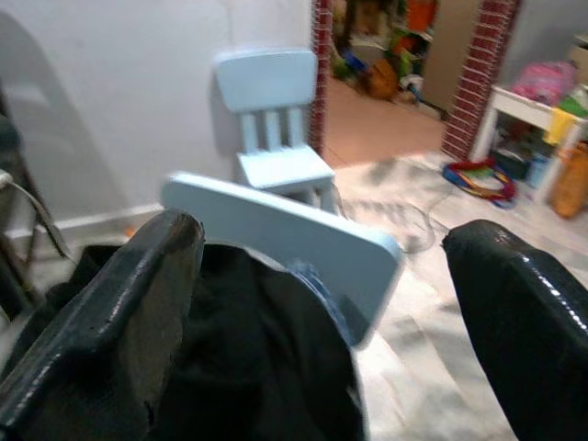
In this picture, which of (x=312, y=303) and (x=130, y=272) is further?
(x=312, y=303)

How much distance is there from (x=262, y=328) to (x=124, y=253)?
28.7 cm

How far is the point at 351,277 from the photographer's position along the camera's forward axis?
450 mm

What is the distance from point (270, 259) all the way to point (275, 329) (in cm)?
14.9

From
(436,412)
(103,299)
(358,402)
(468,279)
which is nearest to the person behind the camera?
(103,299)

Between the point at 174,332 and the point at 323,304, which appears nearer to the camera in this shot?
the point at 174,332

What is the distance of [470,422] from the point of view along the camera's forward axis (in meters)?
0.93

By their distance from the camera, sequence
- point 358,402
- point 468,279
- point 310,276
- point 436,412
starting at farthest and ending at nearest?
point 436,412, point 310,276, point 358,402, point 468,279

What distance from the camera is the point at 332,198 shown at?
1.32 metres

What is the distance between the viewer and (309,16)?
131.6 cm

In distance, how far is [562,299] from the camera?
0.07 meters

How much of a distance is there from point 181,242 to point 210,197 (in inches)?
17.06

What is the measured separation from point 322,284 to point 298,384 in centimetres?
16.3

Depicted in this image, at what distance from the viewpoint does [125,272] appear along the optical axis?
0.07m

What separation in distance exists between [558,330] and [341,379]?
307 mm

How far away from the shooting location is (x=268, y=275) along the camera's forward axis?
40.5cm

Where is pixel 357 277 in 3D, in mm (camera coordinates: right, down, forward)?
(77, 71, 446)

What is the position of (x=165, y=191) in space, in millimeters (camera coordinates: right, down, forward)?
(-191, -40, 563)

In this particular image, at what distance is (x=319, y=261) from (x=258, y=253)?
3.61 inches

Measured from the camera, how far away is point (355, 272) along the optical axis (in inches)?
17.46

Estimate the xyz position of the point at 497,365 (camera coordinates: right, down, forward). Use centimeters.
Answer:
(4.4, 3.2, 8.0)

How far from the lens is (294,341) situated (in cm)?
34.3

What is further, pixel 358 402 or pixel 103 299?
pixel 358 402
